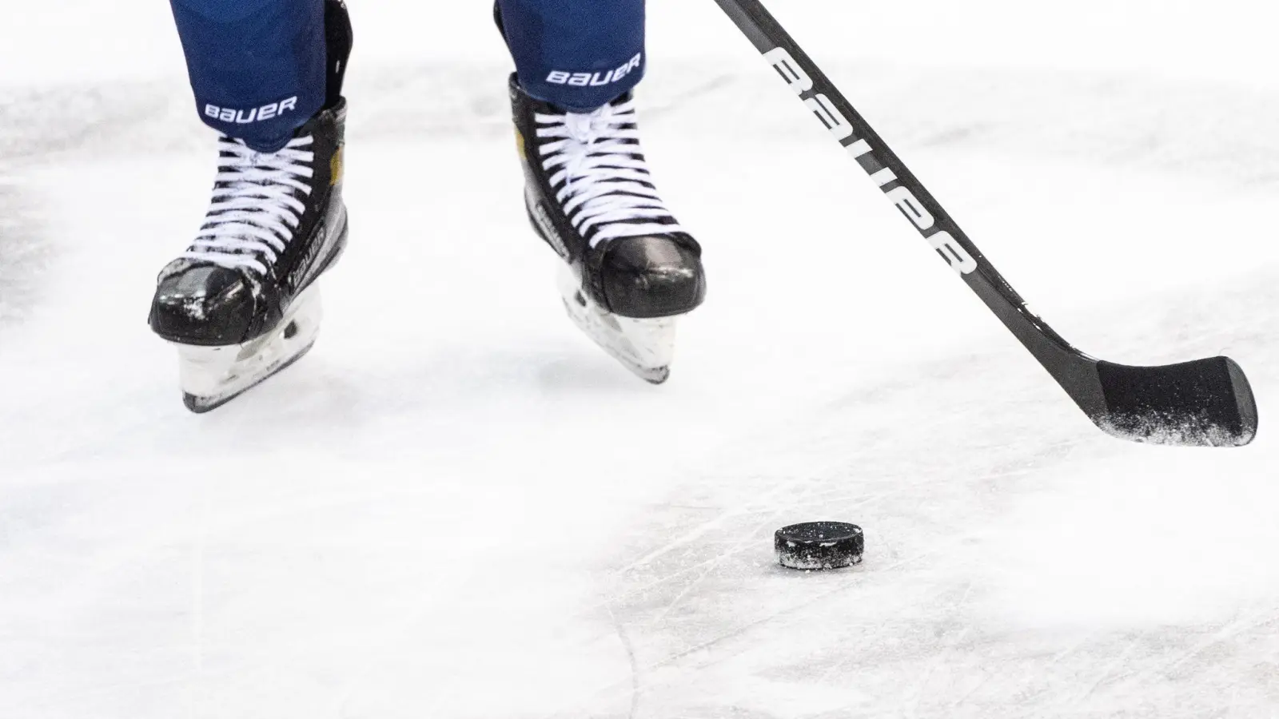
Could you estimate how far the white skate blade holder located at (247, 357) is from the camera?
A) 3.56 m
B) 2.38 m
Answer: B
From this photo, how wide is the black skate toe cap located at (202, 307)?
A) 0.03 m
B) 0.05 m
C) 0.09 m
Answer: C
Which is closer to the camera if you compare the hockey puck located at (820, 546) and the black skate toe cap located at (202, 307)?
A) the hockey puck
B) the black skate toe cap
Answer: A
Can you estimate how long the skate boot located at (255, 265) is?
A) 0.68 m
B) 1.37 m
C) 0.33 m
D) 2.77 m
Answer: C
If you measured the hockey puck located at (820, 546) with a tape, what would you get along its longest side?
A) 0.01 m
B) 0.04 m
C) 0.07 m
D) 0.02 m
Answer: C
